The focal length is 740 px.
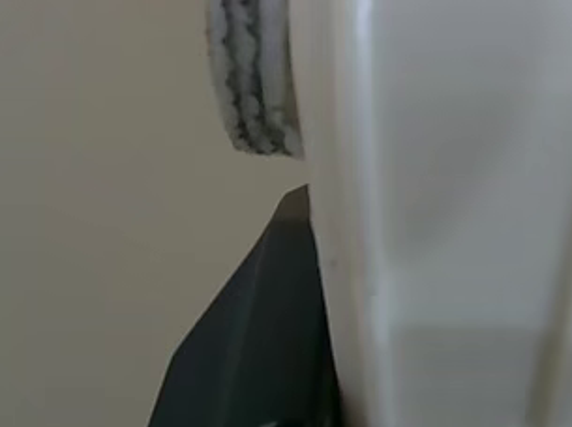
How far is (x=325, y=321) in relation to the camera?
0.067 metres

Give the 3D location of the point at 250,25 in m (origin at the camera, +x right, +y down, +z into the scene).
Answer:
(-0.003, -0.017, 0.067)

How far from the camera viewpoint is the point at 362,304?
2.31 inches

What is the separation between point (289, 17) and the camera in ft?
0.204

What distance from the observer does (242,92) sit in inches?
2.67

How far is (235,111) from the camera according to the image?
0.068 m

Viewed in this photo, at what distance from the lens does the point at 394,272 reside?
57 mm

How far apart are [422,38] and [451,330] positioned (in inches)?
0.89

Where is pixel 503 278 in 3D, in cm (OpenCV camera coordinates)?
(1.7, 0.5, 5.6)

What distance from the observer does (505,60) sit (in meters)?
0.053

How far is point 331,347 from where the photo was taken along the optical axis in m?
0.065

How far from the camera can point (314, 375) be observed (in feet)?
0.204

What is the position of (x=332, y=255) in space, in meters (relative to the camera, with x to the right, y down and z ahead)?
(0.004, 0.003, 0.060)
